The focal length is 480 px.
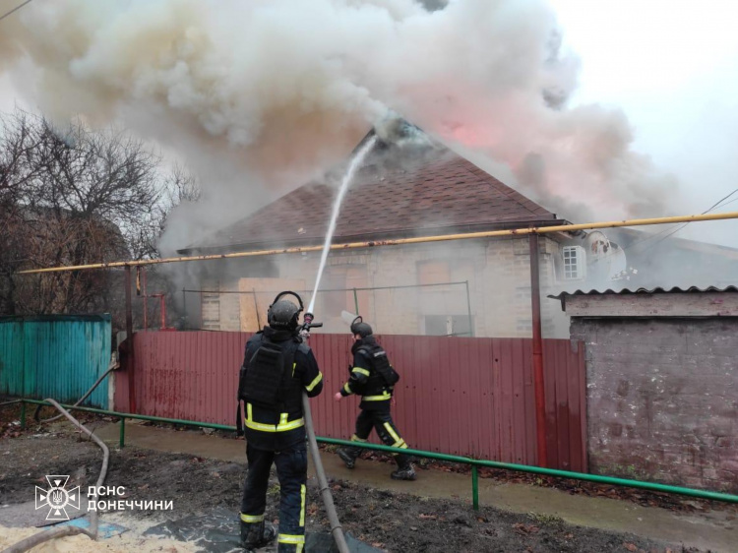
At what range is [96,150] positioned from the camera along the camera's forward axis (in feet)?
42.3

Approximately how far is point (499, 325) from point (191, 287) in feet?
25.1

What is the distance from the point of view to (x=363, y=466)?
525 centimetres

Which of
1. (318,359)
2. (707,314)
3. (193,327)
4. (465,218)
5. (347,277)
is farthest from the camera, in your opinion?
(193,327)

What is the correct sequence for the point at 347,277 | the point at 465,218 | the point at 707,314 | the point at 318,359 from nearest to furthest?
the point at 707,314 → the point at 318,359 → the point at 465,218 → the point at 347,277

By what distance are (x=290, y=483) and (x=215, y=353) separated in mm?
4010

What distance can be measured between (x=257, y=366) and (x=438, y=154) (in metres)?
8.58

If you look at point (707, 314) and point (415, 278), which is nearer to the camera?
point (707, 314)

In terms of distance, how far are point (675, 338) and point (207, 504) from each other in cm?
438

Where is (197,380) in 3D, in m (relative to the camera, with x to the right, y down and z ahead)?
(-2.52, 1.52, 7.07)

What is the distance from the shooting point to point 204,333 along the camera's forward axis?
700 centimetres

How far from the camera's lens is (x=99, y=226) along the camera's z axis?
36.4 feet

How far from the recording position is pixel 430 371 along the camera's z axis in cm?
548

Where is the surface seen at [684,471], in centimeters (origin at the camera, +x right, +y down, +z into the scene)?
(277, 172, 423)

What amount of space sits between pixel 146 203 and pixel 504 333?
10.8m

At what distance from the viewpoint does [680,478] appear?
4.24 m

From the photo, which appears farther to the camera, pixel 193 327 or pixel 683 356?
pixel 193 327

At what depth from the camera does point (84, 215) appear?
11.8 m

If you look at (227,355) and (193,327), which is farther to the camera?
(193,327)

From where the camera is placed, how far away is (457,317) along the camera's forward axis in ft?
30.5

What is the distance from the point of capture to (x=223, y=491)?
444 cm

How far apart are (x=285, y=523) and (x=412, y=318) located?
6.71m

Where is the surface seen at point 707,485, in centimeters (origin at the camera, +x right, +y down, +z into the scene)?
(290, 179, 414)
